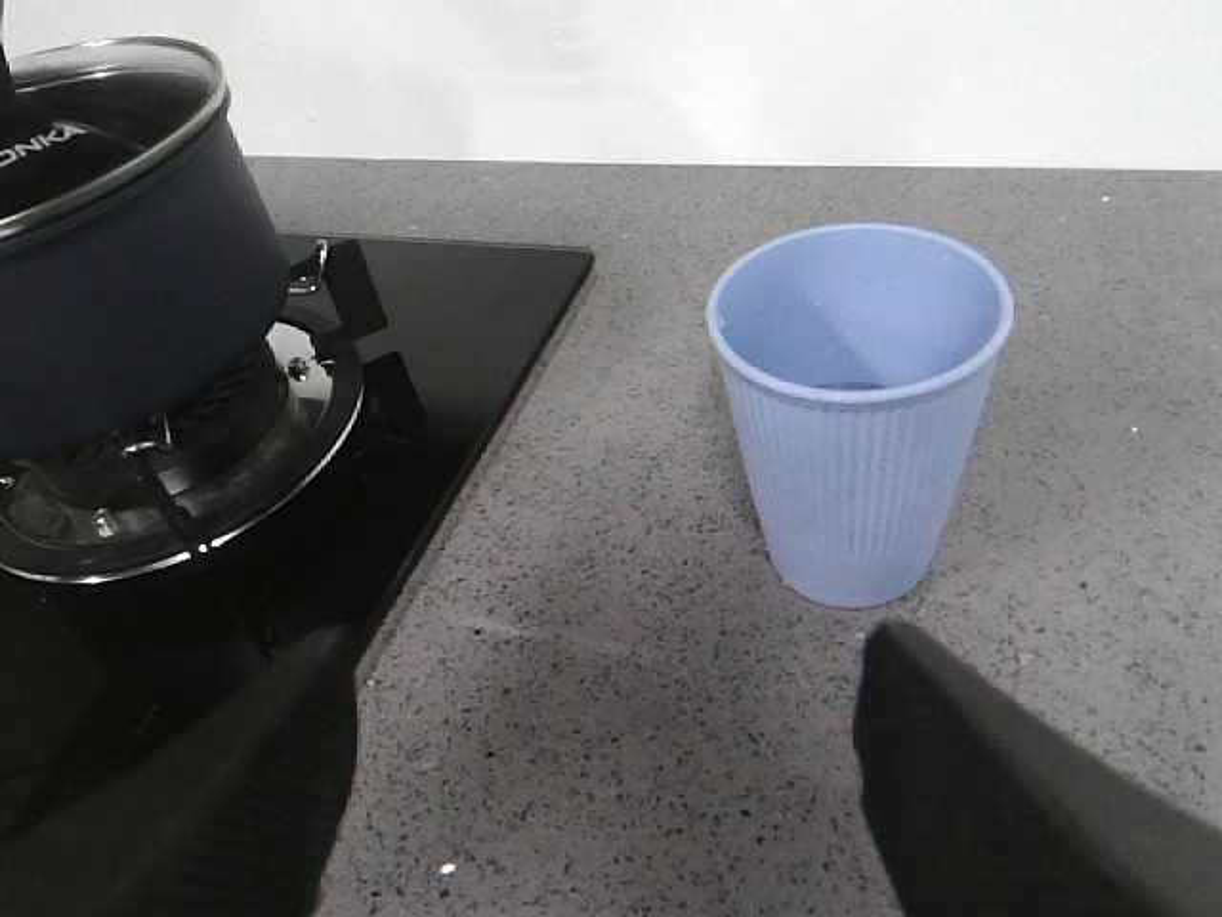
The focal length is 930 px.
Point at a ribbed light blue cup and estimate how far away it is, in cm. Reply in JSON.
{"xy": [860, 333], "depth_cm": 31.1}
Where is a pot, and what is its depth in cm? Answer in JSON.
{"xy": [142, 258], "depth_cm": 31.5}
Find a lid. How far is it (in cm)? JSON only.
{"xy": [58, 144], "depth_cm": 31.3}
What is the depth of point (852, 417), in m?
0.241
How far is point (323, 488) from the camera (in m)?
0.396
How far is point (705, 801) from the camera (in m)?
0.278
